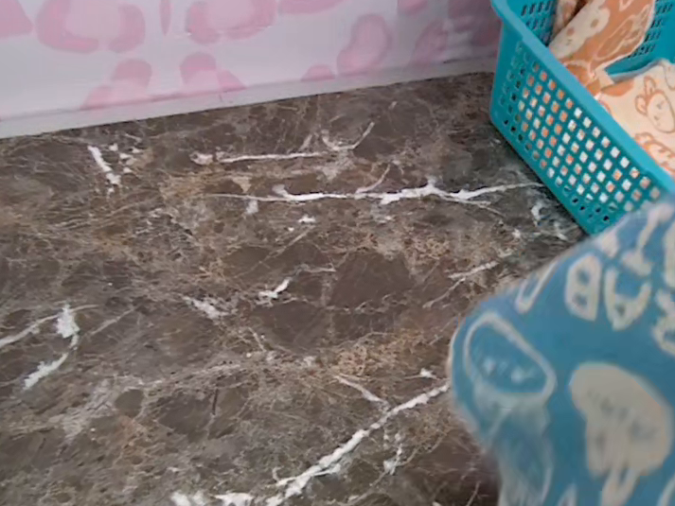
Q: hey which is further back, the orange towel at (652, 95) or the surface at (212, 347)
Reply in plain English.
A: Looks like the orange towel at (652, 95).
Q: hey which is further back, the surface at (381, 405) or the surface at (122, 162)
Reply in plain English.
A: Looks like the surface at (122, 162).
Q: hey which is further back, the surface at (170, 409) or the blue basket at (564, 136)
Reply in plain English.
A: Looks like the blue basket at (564, 136).
